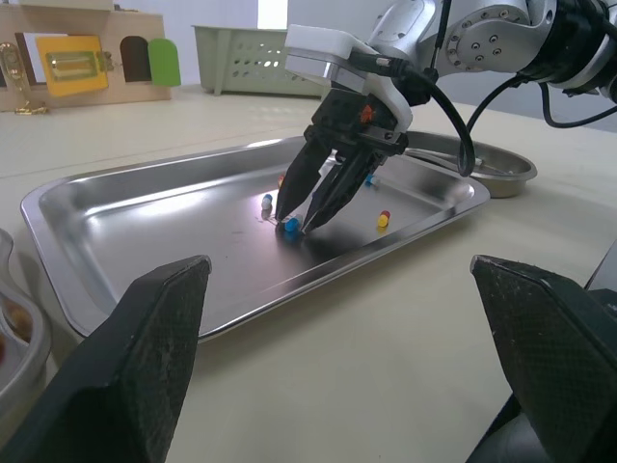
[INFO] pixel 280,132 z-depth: 20.1 inches.
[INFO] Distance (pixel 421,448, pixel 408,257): 5.2 inches.
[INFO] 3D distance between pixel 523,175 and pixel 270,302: 11.6 inches.
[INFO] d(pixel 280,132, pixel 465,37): 11.2 inches.
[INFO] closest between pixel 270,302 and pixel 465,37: Pixel 270,302.
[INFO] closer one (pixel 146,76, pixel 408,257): Pixel 408,257.
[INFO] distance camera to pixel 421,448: 5.4 inches.
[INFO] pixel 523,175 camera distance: 14.0 inches.
